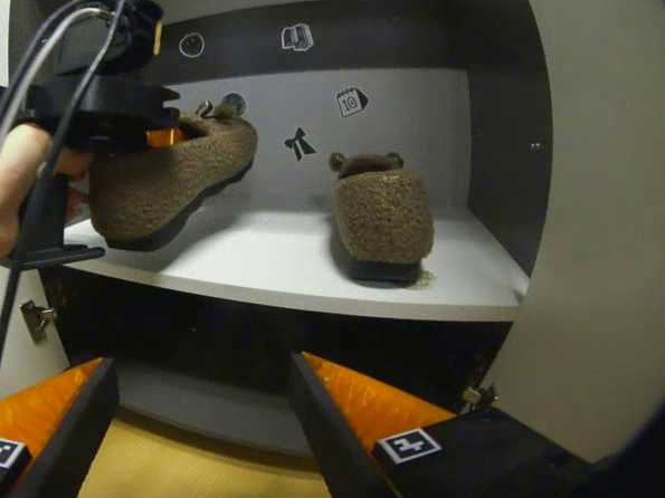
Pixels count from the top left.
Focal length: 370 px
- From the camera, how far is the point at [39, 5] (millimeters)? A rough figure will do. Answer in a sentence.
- The depth is 216 mm.
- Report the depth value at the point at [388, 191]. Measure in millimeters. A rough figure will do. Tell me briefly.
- 237 mm or so.
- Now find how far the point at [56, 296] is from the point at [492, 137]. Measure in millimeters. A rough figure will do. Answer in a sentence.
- They're about 547 mm apart.
